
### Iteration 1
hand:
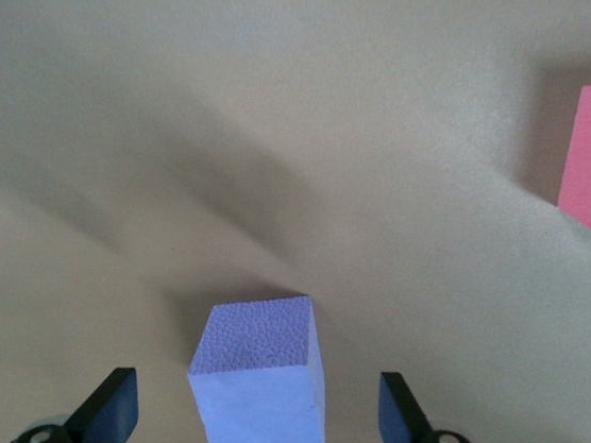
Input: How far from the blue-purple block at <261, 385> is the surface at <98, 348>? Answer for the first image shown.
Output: 136 mm

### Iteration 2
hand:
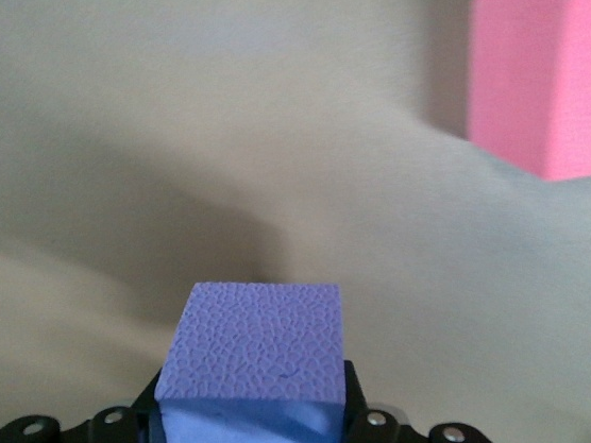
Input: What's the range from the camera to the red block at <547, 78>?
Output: 139 mm
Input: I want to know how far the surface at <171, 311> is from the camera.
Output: 220 mm

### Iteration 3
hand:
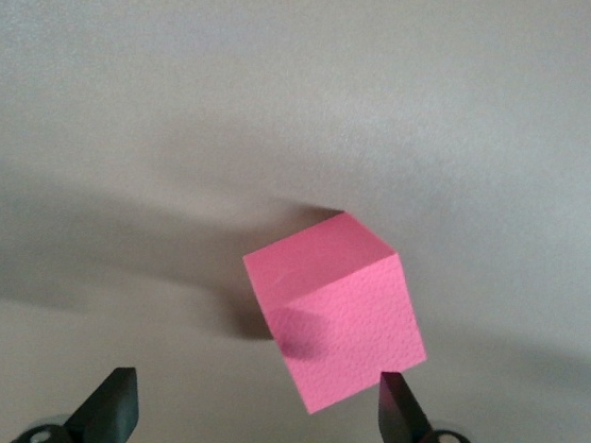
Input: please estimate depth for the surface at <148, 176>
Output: 192 mm
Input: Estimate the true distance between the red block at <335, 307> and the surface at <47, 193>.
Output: 139 mm
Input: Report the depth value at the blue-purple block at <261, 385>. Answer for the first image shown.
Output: 194 mm

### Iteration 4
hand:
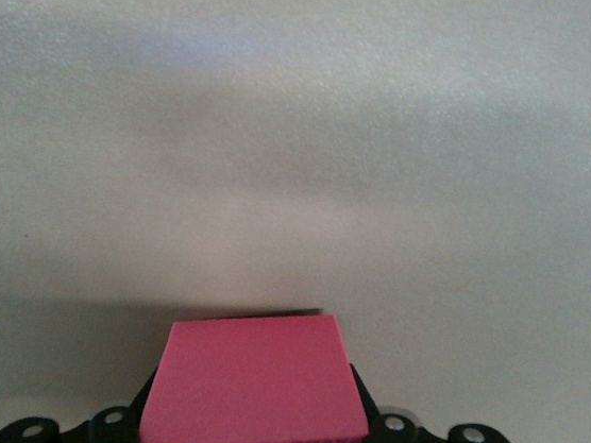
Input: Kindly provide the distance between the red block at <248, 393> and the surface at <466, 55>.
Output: 125 mm
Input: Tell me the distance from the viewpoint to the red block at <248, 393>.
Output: 113 mm
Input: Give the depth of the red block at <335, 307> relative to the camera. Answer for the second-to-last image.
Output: 171 mm
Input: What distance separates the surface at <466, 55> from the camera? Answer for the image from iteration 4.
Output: 136 mm
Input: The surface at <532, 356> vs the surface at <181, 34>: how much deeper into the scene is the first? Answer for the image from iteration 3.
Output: 113 mm
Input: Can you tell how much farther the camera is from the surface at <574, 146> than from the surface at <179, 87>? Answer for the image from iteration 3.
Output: 59 mm
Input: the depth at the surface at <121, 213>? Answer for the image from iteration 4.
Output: 132 mm
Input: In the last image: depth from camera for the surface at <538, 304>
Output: 176 mm
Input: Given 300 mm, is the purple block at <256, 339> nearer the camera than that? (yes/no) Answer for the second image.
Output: yes
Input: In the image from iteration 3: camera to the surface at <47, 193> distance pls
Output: 184 mm
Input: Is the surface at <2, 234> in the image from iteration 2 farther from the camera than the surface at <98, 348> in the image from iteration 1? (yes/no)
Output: no
